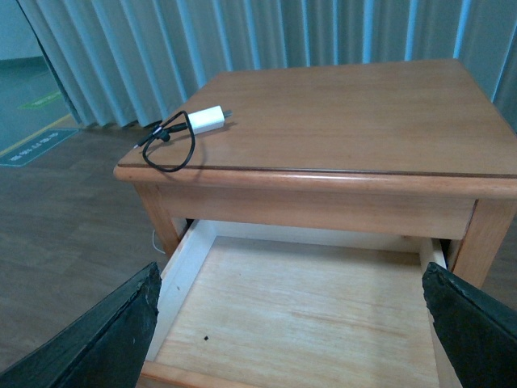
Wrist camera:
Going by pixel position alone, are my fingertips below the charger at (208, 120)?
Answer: yes
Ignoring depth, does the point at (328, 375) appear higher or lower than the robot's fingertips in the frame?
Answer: lower
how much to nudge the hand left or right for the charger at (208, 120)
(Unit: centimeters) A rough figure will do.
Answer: left: 8cm
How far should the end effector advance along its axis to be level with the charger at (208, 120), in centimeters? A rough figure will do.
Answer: 36cm
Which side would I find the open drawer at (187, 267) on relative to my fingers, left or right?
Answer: left
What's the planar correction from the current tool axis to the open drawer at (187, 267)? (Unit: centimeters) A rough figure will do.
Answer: left: 12cm and down: 26cm
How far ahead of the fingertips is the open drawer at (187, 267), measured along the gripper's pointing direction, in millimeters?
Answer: 289mm
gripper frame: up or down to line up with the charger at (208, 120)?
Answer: down
